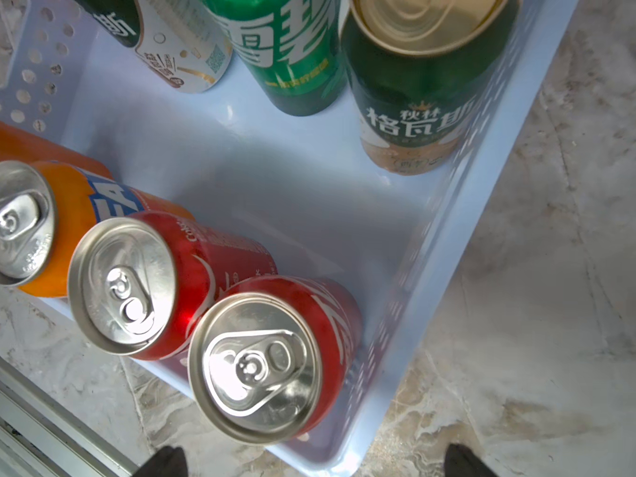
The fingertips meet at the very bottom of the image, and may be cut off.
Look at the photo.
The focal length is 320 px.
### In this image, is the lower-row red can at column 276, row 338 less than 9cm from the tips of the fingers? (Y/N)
Y.

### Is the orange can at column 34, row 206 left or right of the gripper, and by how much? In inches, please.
Left 5.1in.

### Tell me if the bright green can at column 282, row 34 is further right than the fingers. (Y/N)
N.

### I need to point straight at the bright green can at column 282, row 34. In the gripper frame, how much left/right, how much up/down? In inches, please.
Left 0.7in, then up 4.6in.

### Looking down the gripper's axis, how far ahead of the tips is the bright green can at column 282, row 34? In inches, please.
4.6in.

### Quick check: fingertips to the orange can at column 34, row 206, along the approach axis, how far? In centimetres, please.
7.9cm.

